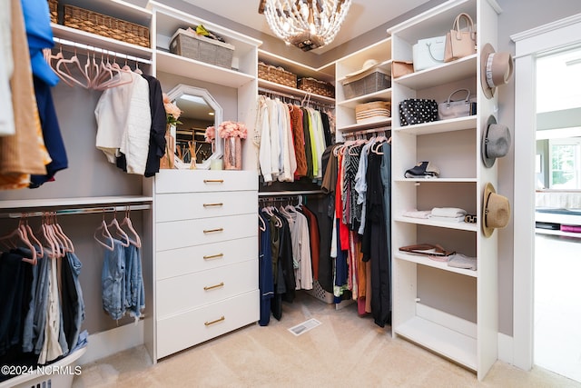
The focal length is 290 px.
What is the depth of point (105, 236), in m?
1.995
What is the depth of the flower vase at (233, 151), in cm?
247.1
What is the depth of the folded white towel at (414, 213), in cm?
223.0
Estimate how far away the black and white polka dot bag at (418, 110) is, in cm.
215.2
